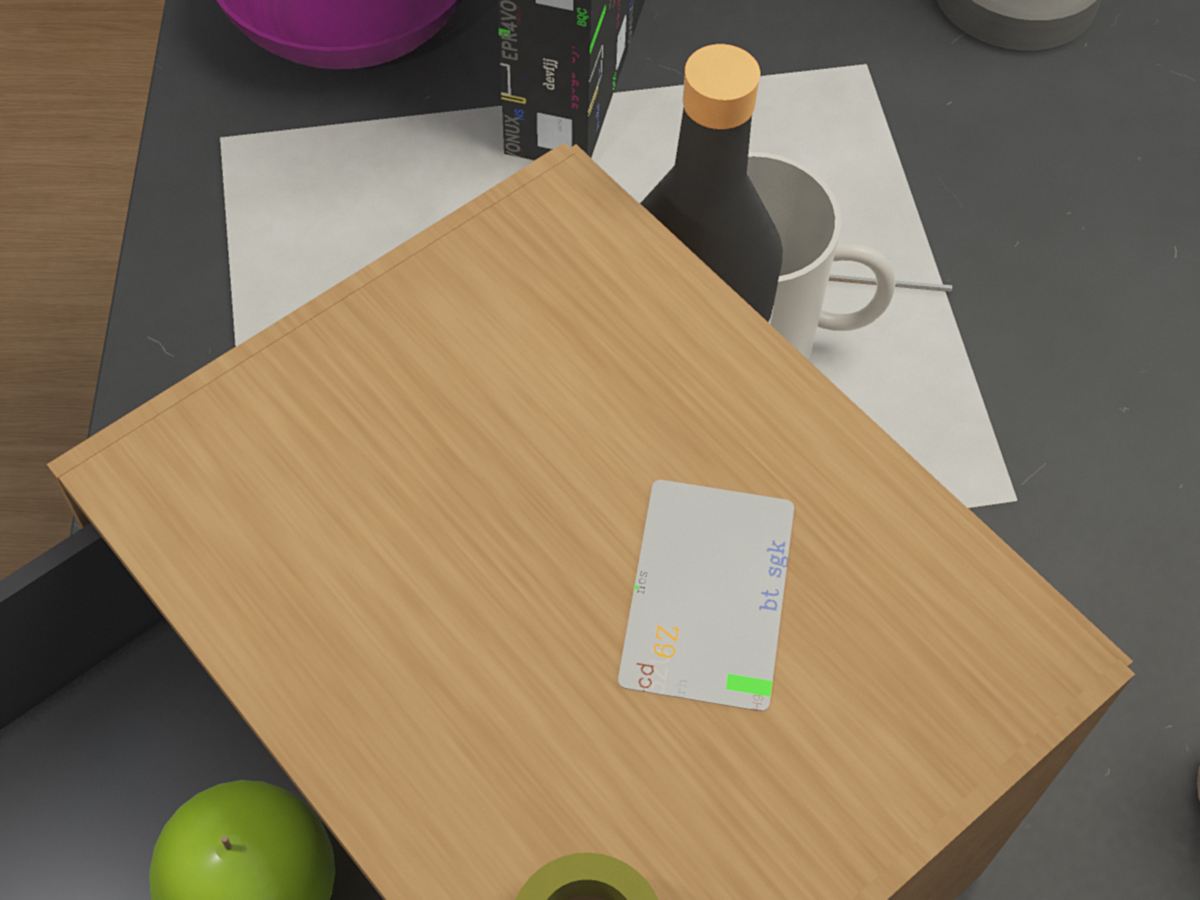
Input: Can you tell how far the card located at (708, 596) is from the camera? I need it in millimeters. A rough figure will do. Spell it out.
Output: Six hundred millimetres
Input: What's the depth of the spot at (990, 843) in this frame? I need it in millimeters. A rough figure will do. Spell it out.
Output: Six hundred ninety-two millimetres
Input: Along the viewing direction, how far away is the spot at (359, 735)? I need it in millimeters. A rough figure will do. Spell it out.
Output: Five hundred seventy millimetres
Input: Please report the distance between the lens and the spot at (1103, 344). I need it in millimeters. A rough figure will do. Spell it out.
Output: Nine hundred sixty-seven millimetres
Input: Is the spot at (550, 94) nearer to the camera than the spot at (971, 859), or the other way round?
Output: The spot at (971, 859)
